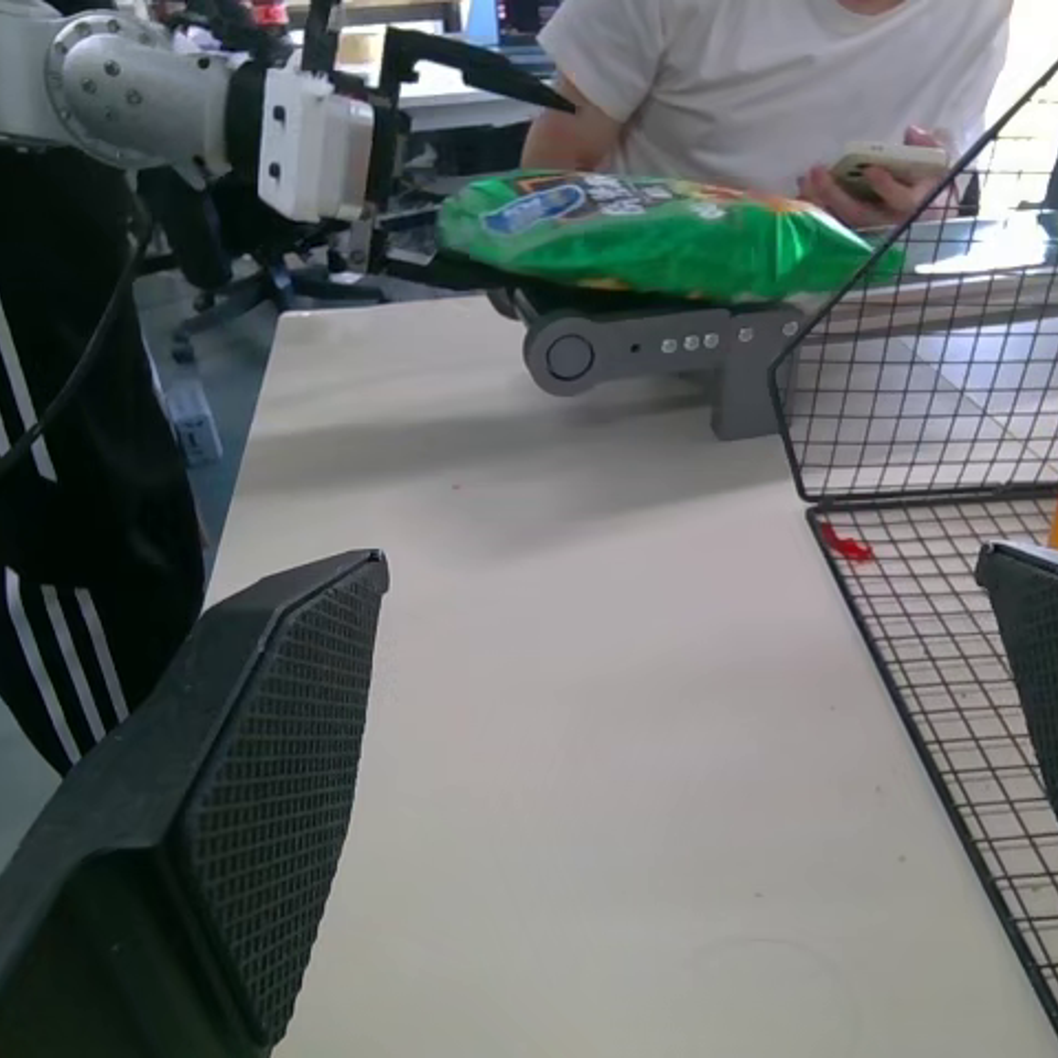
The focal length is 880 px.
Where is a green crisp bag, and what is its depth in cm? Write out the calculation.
Pixel: (578, 230)
Edge pixels: (442, 212), (865, 259)
Size in the image = √((865 - 442)² + (259 - 212)²) = 426 px
Real size ≈ 21.1 cm
Depth = focal length × real size / size in the image = 880 × 21.1 / 426 = 43.6 cm
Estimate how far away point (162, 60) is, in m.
0.353
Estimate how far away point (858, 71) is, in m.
0.877
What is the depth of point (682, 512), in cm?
40.1
